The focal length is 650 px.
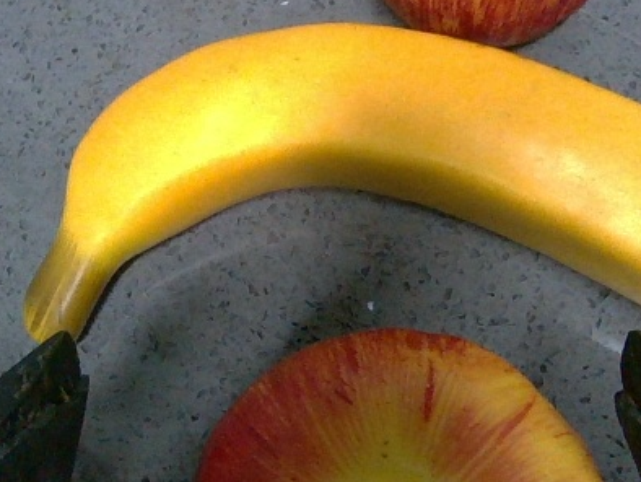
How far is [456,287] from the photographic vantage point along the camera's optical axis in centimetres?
16.4

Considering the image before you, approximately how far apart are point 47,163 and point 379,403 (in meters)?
0.136

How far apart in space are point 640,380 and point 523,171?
0.170ft

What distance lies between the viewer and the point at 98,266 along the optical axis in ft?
0.518

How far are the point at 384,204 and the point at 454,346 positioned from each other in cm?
7.2

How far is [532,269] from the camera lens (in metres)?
0.164

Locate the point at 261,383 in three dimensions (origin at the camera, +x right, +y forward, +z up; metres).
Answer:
(-0.010, 0.104, -0.023)

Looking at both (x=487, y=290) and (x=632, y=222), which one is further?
(x=487, y=290)

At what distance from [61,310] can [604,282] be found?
12.8 cm

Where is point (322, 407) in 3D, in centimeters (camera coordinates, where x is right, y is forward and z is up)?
(0.0, 9.7, -2.4)

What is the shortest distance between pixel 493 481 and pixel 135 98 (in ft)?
0.376

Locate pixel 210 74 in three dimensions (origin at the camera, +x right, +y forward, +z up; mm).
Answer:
(-26, 151, 40)

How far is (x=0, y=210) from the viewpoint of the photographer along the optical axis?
183 mm

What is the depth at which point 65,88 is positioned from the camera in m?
0.196

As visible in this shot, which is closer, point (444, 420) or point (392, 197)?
point (444, 420)

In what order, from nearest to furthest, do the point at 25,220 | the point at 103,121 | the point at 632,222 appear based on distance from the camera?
the point at 632,222 → the point at 103,121 → the point at 25,220

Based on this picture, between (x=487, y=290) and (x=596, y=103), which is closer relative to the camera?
(x=596, y=103)

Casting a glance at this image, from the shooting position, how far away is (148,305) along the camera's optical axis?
0.170 meters

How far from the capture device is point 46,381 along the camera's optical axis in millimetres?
82

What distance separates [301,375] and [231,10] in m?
0.138

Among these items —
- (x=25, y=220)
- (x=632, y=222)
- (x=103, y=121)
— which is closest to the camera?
(x=632, y=222)

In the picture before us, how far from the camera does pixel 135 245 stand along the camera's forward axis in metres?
0.160

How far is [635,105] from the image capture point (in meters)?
0.138
